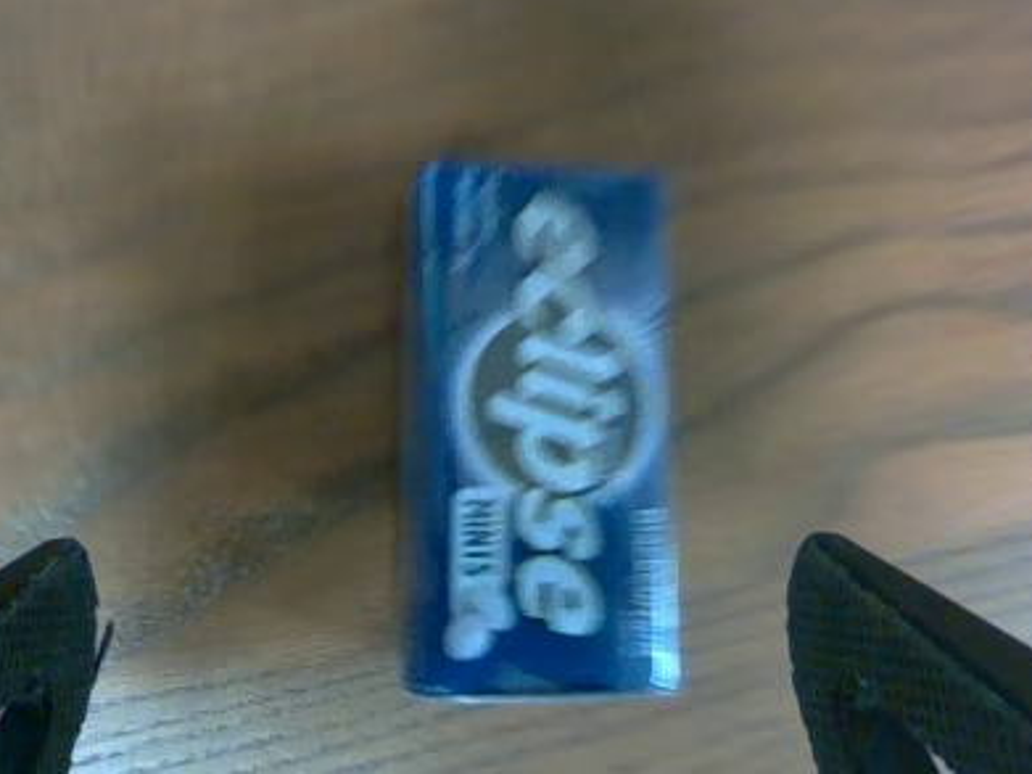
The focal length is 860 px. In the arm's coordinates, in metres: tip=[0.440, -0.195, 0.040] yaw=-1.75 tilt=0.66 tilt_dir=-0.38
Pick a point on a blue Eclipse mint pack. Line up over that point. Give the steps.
Blue Eclipse mint pack: at (539, 537)
Going straight down, the gripper lands at: (397, 578)
Offset right in the image ≈ 0.019 m
Offset up in the image ≈ 0.006 m
Image right, in the arm's axes = (cos(yaw), sin(yaw)) = (cos(-1.75), sin(-1.75)) = (-0.178, -0.984)
Image up, in the arm's axes = (-sin(yaw), cos(yaw)) = (0.984, -0.178)
Move = offset right · image right + offset up · image up = 0.019 · (-0.178, -0.984) + 0.006 · (0.984, -0.178) = (0.003, -0.020) m
Target = tip + move = (0.440, -0.195) + (0.003, -0.020) = (0.443, -0.215) m
Distance to move = √(0.003² + (-0.020)²) = 0.02022 m
Lined up already (within 0.02 m)? 0.02022 ≥ 0.02, so no
